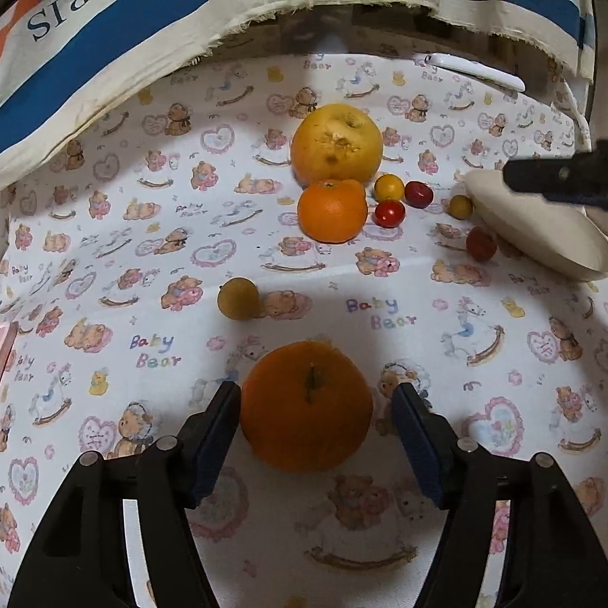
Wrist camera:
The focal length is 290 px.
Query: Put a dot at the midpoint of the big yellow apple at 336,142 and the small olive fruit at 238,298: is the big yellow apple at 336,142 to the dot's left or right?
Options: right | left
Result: right
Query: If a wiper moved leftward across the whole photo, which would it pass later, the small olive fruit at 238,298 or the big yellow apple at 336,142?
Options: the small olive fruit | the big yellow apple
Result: the small olive fruit
